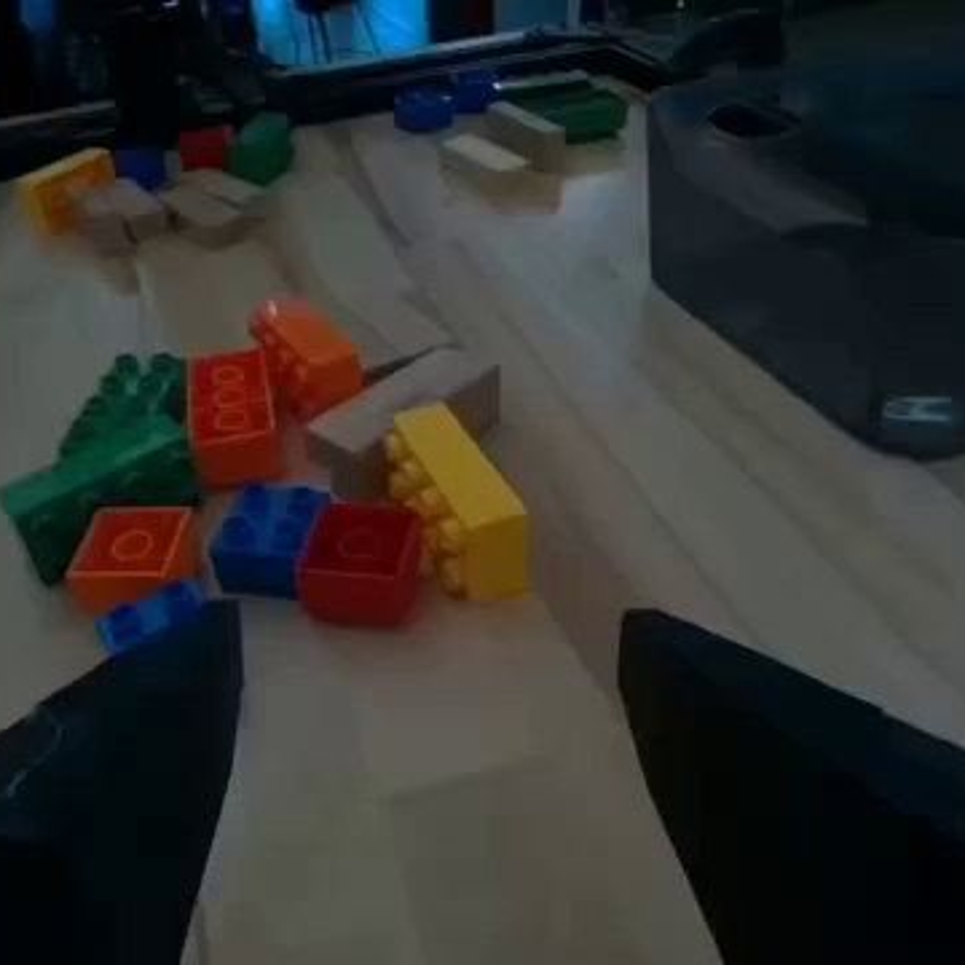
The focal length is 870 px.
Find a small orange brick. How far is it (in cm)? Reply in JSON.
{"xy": [140, 550], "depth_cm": 27.3}
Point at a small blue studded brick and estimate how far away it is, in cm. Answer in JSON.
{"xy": [264, 532], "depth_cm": 27.6}
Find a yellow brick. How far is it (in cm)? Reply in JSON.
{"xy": [443, 478], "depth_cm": 27.0}
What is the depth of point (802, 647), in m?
0.245
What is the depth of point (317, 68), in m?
0.711
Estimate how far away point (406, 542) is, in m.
0.262
